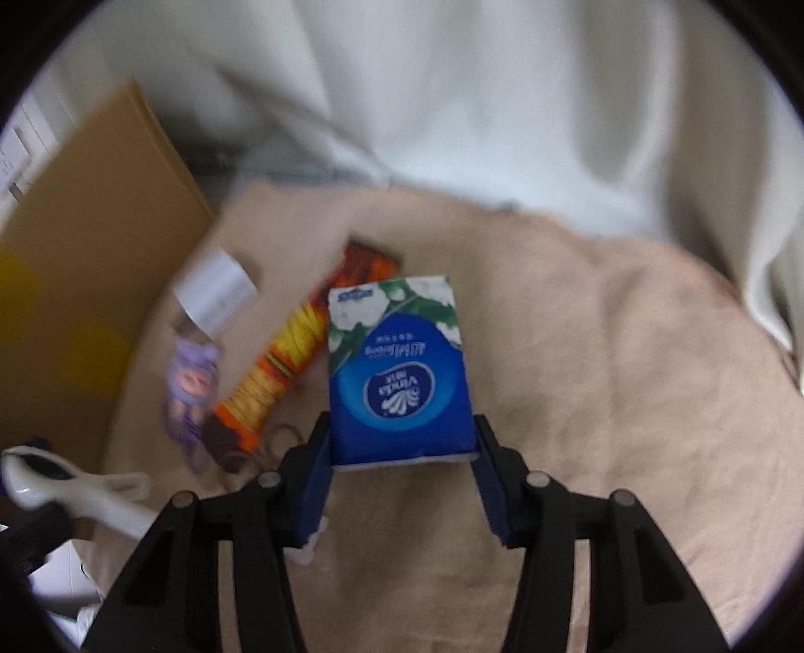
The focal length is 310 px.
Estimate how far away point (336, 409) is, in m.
0.110
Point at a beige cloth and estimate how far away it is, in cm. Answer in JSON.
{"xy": [621, 363], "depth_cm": 13.3}
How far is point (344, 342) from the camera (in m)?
0.123
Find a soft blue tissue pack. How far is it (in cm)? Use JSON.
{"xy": [400, 404], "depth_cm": 10.8}
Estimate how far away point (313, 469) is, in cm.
8.3
